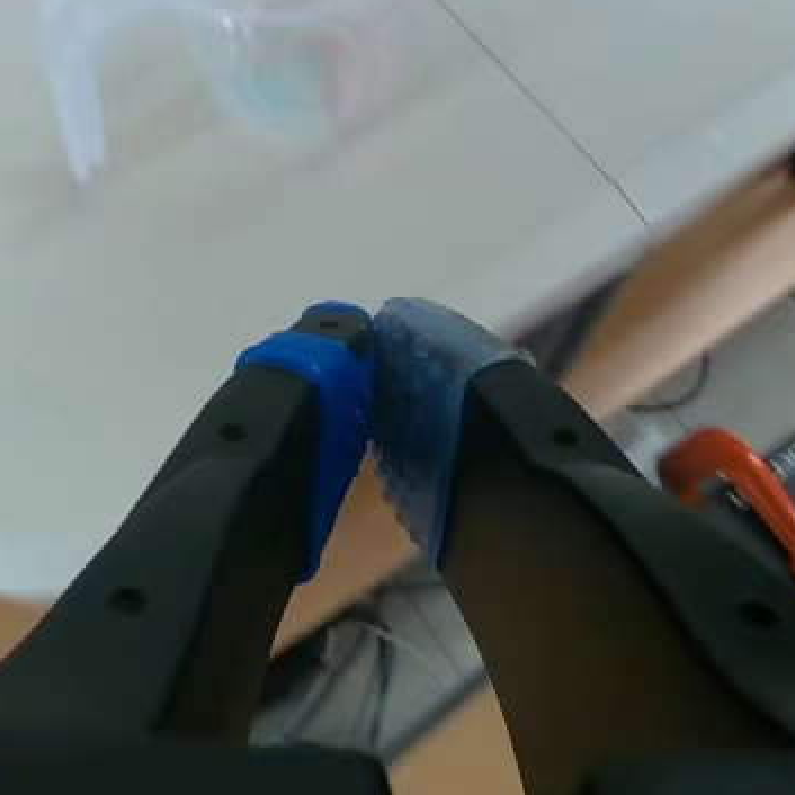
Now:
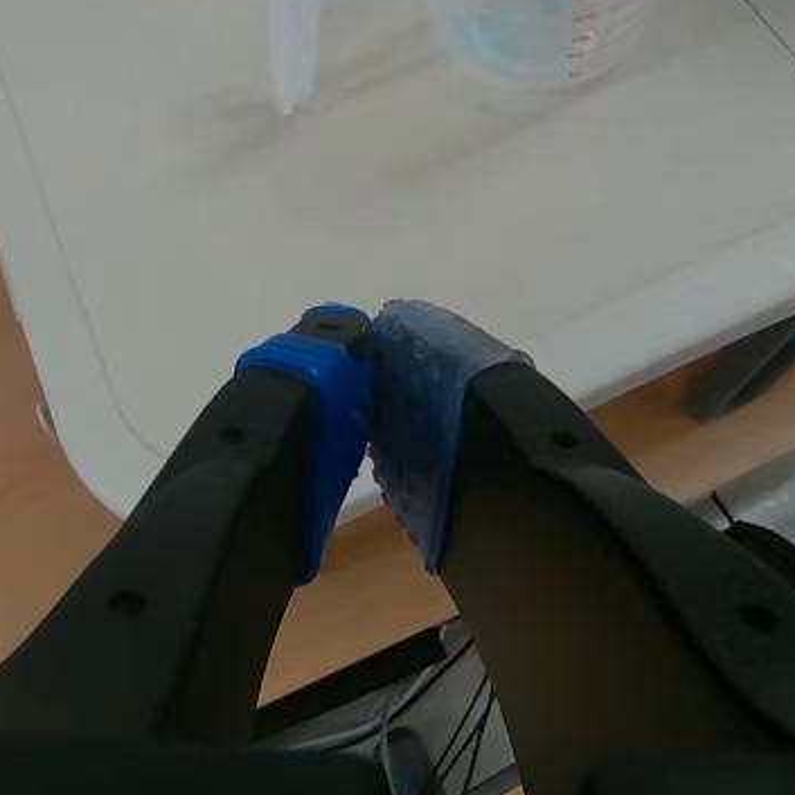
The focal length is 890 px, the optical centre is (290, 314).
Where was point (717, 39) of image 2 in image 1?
[460, 78]
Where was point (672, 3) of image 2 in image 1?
[419, 49]
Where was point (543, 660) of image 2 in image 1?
on the gripper
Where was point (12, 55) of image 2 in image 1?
out of view
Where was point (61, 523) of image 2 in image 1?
out of view
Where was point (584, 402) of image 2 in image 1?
hidden
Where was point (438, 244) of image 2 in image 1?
[235, 286]
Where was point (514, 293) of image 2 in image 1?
hidden
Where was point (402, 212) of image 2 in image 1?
[199, 260]
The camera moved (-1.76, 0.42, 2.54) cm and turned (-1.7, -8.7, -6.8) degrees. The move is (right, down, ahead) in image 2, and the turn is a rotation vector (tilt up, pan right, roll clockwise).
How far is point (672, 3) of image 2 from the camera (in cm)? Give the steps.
In image 1: (419, 49)
Lens distortion: small
Corrected for the turn = (419, 49) rotated by (1.7, 8.7, 6.8) degrees = (597, 36)
Shift in x = 597 − 672 = -75 px
Pixels from centre = 597 − 290 = 307 px
Depth = (focal length × move right − pixels from centre × move ahead) / shift = (890 × (-1.76) − 307 × 2.54) / (-75) = (-1566.4 − 779.78) / (-75) = -2346.18 / (-75) = 31.3 cm
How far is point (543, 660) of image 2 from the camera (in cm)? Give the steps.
In image 1: it moves with the camera, so can't triangulate
Estimated depth ≈ 8.8 cm
